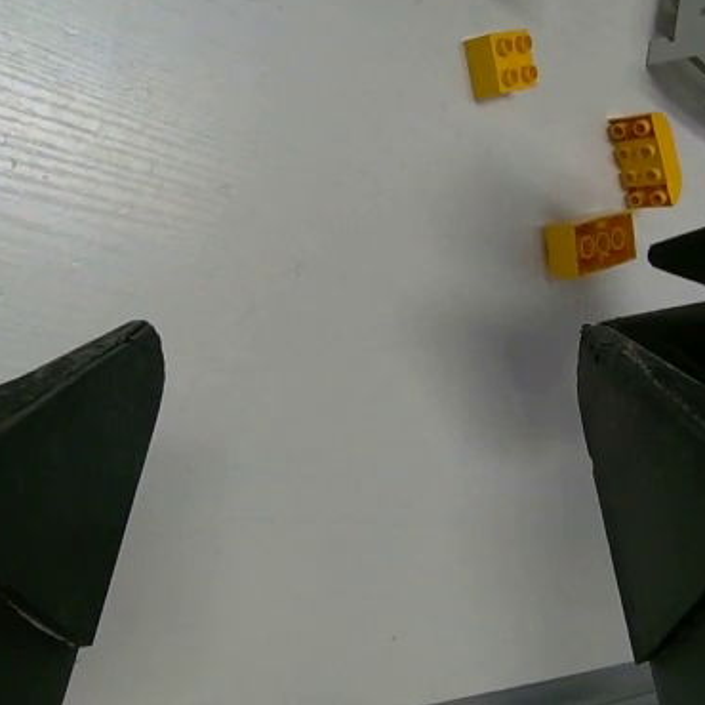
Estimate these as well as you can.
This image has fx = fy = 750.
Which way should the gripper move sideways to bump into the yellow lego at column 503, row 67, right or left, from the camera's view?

Right

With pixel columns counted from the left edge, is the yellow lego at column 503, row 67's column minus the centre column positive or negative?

Positive

